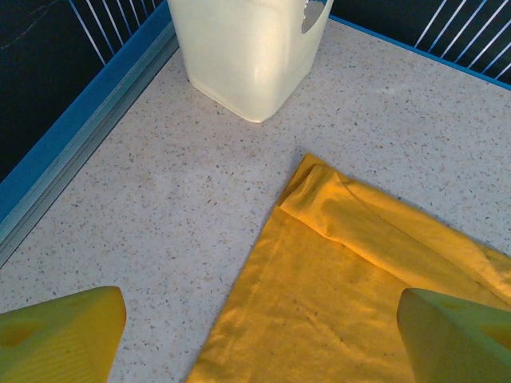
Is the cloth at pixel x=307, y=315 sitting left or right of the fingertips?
right

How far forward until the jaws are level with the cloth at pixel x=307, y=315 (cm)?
12.8 cm

